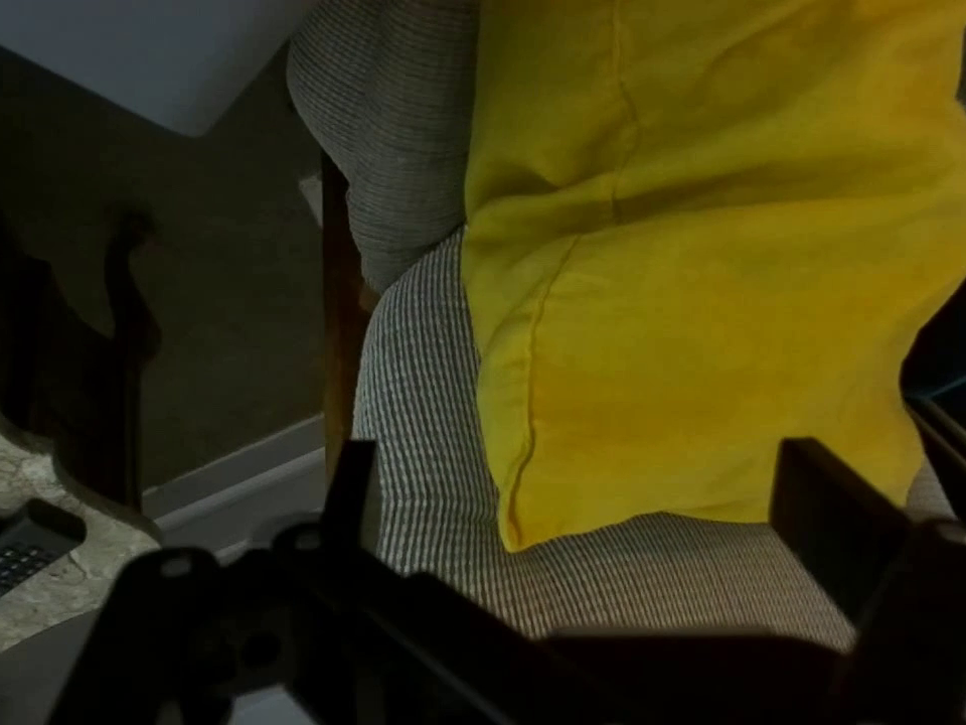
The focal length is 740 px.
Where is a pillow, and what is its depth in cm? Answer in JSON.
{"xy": [735, 182], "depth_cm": 25.9}
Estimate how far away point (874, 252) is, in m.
0.263
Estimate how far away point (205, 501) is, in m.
1.419
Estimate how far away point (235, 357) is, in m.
1.227
